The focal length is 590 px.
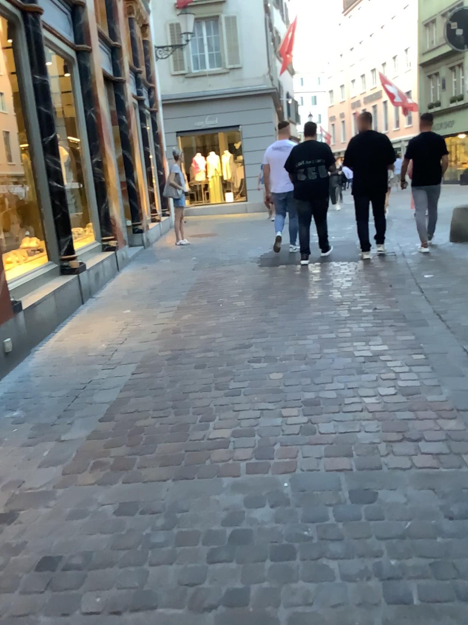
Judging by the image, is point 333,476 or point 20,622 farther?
point 333,476

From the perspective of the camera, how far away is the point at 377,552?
1932mm

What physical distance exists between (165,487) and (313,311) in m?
2.79

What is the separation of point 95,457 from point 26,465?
1.11 ft

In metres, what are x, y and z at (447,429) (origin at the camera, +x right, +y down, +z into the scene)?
(0.99, 0.54, 2.73)

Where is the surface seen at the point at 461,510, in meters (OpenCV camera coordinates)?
(0.81, 0.70, 2.11)

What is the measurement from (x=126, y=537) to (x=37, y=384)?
6.84 feet

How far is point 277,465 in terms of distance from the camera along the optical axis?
8.38 feet

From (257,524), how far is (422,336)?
7.82 ft

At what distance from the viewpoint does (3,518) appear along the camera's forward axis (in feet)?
7.85

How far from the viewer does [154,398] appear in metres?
3.50

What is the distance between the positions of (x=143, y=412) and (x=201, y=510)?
1127mm

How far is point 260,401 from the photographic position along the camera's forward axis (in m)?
3.28

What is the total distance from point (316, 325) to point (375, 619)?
3.05 metres

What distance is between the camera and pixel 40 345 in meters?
4.95

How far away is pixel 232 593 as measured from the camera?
1807 millimetres

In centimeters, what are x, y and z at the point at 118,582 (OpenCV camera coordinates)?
(-38, 88, 192)

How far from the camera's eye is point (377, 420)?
2.89 meters

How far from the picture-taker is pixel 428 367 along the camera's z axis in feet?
11.6
